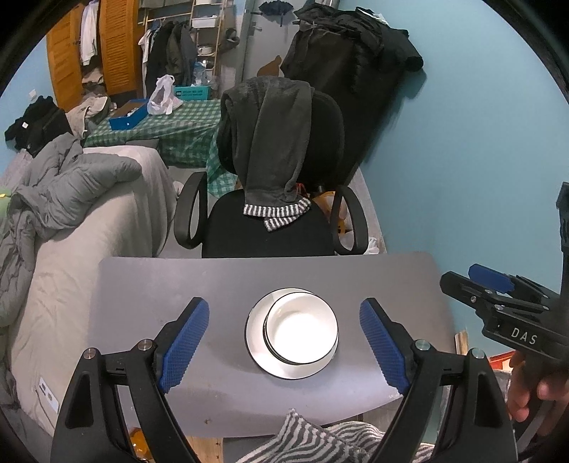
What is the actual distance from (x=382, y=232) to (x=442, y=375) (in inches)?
39.69

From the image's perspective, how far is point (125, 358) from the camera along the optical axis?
0.205ft

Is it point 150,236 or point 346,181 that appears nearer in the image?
point 150,236

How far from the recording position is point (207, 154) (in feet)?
4.536

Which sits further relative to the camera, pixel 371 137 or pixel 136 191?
pixel 371 137

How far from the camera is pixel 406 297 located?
504mm

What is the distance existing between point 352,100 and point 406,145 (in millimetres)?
305

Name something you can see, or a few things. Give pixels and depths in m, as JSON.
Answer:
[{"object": "black office chair", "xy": [270, 235], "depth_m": 0.778}, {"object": "dark garment", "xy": [281, 135], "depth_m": 0.679}, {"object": "white plate", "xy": [257, 342], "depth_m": 0.340}, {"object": "grey table", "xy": [149, 285], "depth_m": 0.393}]

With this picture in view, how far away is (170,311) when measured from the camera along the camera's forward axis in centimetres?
37.9

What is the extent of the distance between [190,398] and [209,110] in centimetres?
161.9

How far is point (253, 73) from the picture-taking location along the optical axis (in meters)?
2.045

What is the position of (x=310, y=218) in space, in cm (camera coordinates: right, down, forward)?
(10.3, -8.4, 84.8)

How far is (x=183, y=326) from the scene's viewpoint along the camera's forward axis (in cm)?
9.0

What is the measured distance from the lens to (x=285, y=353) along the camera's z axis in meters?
0.281

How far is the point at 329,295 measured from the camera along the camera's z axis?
0.468 metres

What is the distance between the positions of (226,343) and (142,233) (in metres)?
0.818

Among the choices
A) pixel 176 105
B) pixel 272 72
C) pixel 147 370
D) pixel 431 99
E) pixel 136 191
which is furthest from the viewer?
pixel 272 72

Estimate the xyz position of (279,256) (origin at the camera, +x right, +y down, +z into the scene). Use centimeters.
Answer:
(-1.6, 5.3, 74.5)
